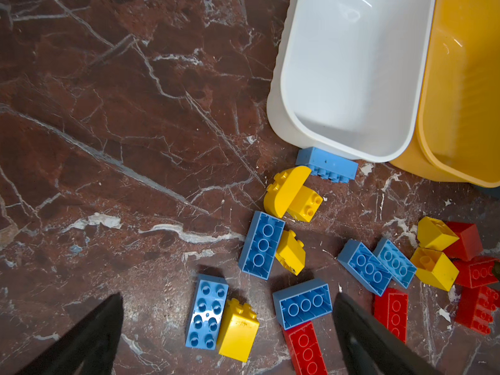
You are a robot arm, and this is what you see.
Question: Moving the white tub seen at (346, 86) the greatest distance sideways to touch a side border, which border, right or left, would it touch?
Options: right | left
Answer: left

Question: With y pointing up, when moving the mouse from the blue lego seen at (260, 246) to the red lego seen at (300, 336), is the vertical offset negative or positive?
Options: negative | positive
Answer: negative

Question: Is the yellow tub seen at (462, 146) closest to the left or right edge of the photo?
Options: left | right
Answer: right

Question: Plotting raw top-origin pixel (x, y) centers on a standard y-up chart, which point sits nearer the chart's top, the red lego seen at (300, 336) or the blue lego seen at (260, 246)?
Options: the red lego | the blue lego
Answer: the red lego

